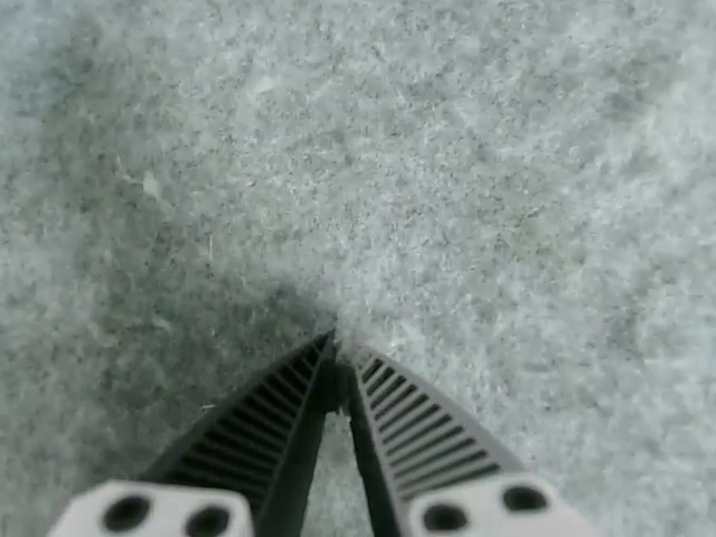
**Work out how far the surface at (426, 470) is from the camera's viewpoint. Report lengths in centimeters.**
8.4 centimeters

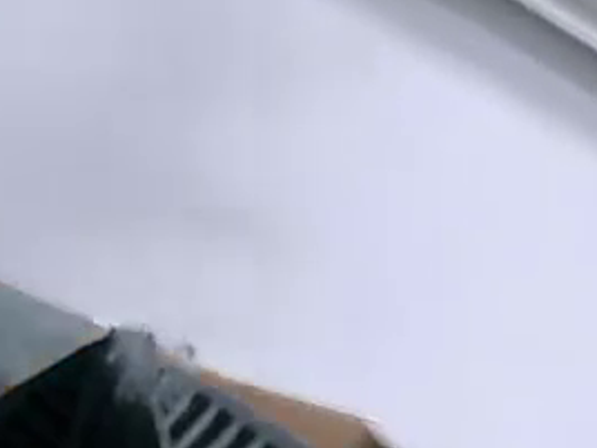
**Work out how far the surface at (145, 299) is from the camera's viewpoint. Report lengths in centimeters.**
51.2 centimeters

